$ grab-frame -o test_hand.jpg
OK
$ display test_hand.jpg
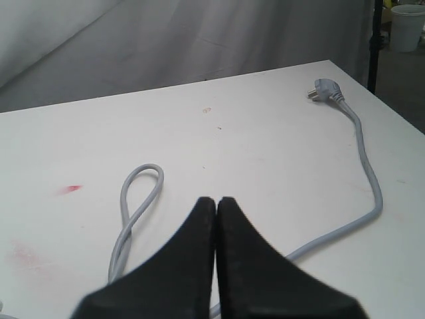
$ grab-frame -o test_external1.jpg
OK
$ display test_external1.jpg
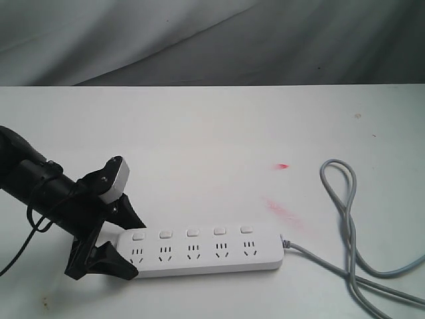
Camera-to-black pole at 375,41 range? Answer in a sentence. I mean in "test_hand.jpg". The camera is 0.93 m from the black pole at 375,41.
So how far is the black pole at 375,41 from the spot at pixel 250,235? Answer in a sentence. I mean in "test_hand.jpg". It's about 1.00 m.
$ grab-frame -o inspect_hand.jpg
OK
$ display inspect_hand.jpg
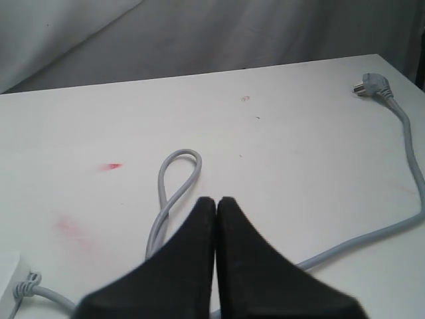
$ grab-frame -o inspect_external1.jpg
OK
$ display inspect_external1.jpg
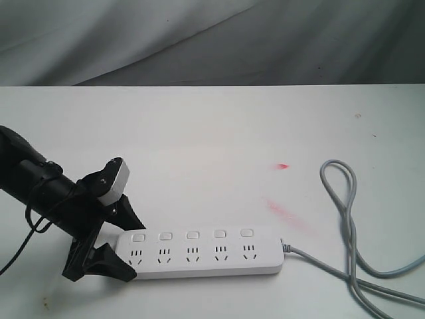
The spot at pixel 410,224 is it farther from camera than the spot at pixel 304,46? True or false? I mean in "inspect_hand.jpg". false
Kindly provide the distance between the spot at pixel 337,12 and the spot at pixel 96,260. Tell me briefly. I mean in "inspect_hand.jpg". Around 0.84 m, point to point.
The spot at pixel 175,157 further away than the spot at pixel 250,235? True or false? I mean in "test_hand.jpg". true
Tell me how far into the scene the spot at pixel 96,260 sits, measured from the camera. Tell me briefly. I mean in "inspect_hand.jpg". Roughly 0.32 m from the viewpoint.
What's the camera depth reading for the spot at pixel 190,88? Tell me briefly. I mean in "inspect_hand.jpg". Around 0.62 m.
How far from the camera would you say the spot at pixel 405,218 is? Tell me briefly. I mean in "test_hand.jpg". 0.32 m from the camera.
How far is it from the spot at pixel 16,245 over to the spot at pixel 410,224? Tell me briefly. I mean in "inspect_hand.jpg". About 0.39 m apart.
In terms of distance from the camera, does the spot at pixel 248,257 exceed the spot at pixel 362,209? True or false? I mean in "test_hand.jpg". false
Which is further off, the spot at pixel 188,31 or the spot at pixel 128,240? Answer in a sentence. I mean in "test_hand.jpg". The spot at pixel 188,31 is further away.
